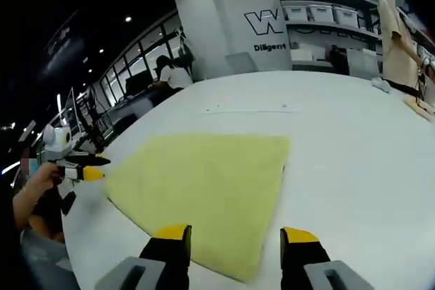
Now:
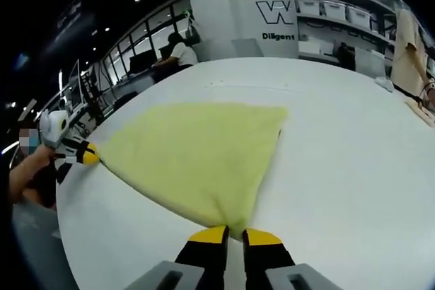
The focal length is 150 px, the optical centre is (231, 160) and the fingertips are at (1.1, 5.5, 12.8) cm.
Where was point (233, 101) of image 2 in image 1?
[233, 131]
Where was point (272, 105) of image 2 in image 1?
[273, 132]
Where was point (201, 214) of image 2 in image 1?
[210, 260]
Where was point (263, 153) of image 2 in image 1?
[269, 194]
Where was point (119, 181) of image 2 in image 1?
[127, 221]
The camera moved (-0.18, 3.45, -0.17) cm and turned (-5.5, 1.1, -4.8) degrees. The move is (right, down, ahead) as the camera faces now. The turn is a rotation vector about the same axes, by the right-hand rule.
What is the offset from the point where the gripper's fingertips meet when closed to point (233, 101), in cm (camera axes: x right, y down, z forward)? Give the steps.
In image 1: (233, 131)
Lens distortion: too large to triangulate
Depth by eye ~ 30.4 cm
Right of the camera ~ 0.4 cm
Down from the camera ~ -12.7 cm
From the fingertips = (right, down, depth) - fingertips = (0.4, -12.7, 30.4) - (1.1, 5.5, 12.8) = (-0.7, -18.2, 17.6) cm
Between the fingers? no
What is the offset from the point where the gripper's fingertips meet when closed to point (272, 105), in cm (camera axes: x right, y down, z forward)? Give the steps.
In image 1: (273, 132)
Lens distortion: too large to triangulate
Depth by eye ~ 27.3 cm
Right of the camera ~ 8.1 cm
Down from the camera ~ -10.9 cm
From the fingertips = (right, down, depth) - fingertips = (8.1, -10.9, 27.3) - (1.1, 5.5, 12.8) = (7.0, -16.4, 14.5) cm
Between the fingers? no
